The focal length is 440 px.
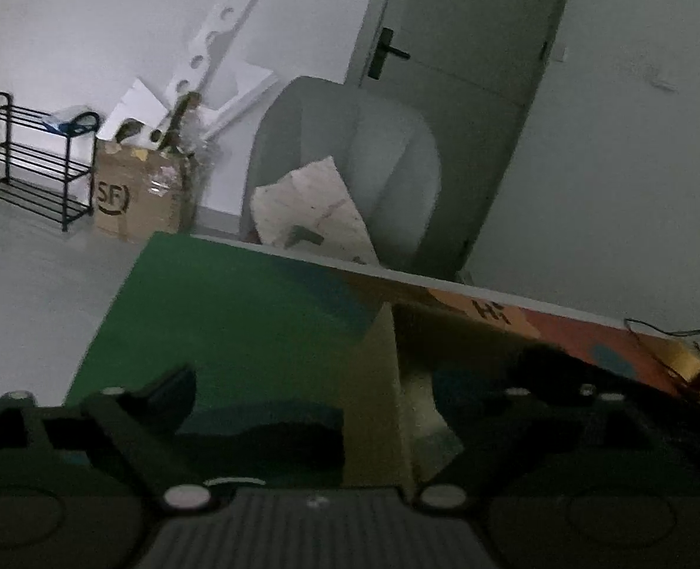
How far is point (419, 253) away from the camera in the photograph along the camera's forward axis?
7.207 feet

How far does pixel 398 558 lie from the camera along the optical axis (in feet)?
0.157

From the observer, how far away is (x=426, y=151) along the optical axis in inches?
40.65

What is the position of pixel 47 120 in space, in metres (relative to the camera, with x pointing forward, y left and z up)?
(1.318, 1.165, 0.629)

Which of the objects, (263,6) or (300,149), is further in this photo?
(263,6)

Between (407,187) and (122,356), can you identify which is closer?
(122,356)

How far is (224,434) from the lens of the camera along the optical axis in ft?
0.895

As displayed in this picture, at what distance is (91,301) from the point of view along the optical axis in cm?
131.1

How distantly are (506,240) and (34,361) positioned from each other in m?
1.889

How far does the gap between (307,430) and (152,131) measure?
1.627m

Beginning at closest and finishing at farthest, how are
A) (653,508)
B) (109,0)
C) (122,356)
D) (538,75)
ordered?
1. (653,508)
2. (122,356)
3. (109,0)
4. (538,75)

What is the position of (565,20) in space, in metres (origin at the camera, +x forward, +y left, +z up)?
(1.579, -1.023, 1.192)

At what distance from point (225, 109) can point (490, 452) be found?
174.0cm

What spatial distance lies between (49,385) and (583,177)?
1.890m

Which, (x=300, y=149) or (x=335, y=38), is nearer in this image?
(x=300, y=149)

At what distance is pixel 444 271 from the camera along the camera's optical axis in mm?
2269

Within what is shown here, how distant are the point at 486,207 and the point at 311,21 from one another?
1.205 metres

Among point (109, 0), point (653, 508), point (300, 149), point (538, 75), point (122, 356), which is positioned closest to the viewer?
point (653, 508)

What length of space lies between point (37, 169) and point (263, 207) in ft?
5.025

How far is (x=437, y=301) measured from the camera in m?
0.534

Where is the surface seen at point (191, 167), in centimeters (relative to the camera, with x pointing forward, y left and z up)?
(155.3, 59.8, 44.2)

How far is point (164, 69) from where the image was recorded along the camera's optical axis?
5.112ft

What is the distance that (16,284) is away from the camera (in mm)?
1218
